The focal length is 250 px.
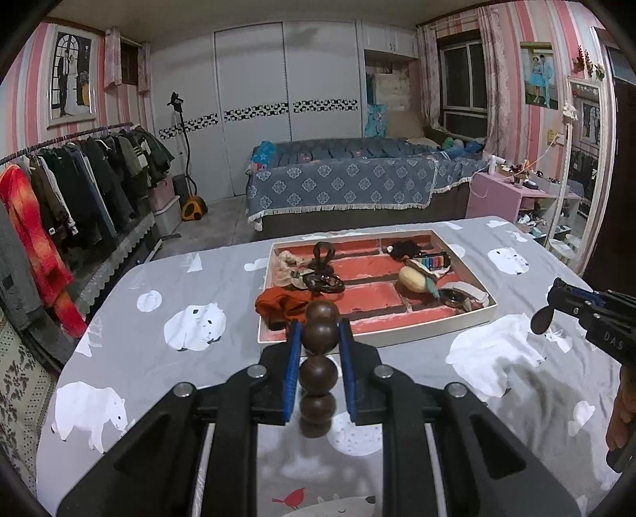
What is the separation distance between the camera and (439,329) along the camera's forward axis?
281 mm

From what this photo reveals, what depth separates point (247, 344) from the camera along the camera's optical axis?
0.999ft

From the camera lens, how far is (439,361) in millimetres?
256

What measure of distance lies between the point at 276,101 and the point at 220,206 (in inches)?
63.34

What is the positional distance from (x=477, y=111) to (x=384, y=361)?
321.9cm

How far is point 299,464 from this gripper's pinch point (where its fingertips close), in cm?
16.3

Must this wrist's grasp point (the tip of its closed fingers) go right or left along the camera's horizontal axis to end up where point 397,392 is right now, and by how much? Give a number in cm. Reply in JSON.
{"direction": "right", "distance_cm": 2.4}

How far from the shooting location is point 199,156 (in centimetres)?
287.1

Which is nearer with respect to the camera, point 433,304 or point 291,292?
point 291,292

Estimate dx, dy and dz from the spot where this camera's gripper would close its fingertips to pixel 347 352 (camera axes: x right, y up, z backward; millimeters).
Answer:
(12, 0, 41)

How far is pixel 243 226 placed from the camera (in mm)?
2427

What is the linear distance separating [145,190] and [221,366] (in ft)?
7.030

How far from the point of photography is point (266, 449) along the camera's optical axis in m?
0.185

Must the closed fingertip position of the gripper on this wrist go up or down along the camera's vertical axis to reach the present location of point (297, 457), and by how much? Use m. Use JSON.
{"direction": "down", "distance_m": 0.153}

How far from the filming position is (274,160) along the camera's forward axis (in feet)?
7.771

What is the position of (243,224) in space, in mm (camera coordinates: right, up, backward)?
(-794, 390, -2490)

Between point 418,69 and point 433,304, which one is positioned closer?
point 433,304

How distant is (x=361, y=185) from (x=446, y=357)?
1373mm

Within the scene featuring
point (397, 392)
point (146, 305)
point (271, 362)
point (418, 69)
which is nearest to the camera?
point (397, 392)

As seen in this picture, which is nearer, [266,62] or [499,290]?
[499,290]

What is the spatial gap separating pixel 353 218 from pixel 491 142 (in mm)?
1748

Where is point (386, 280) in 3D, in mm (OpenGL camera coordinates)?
(114, -33, -396)

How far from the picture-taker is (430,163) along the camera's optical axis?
1.494m

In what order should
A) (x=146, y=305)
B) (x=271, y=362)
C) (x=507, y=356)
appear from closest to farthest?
1. (x=271, y=362)
2. (x=507, y=356)
3. (x=146, y=305)

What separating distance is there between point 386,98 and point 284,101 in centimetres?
151.8

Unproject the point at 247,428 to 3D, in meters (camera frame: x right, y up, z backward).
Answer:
(-0.018, -0.042, -0.048)

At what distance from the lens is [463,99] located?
2.251 m
